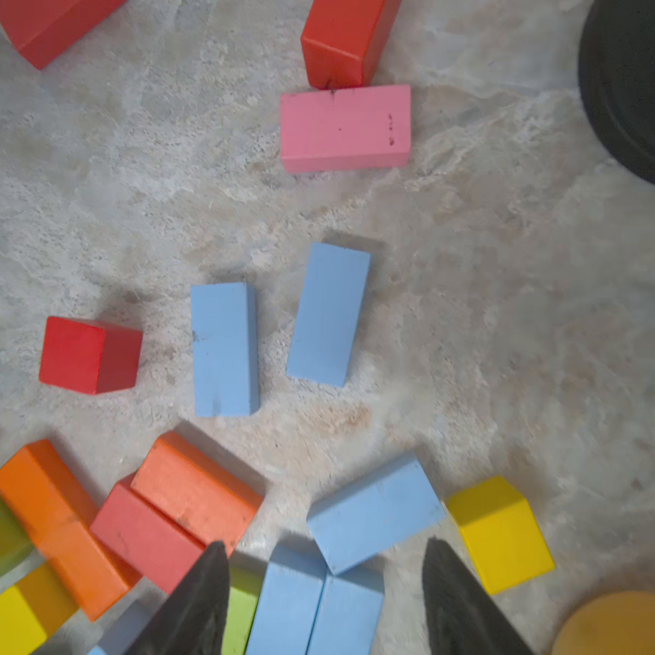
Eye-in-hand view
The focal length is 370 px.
Are my fingertips within 10cm of the blue brick at (376,511)?
yes
